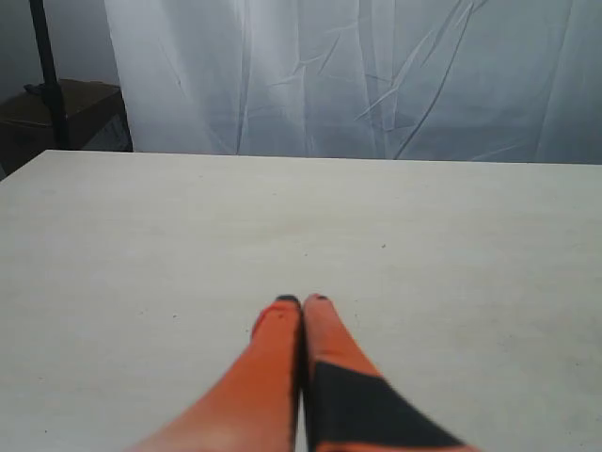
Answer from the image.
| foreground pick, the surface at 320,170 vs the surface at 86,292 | The surface at 86,292. |
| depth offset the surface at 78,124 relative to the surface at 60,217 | 323 millimetres. |
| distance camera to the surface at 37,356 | 358 millimetres. |
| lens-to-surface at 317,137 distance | 832 millimetres. |
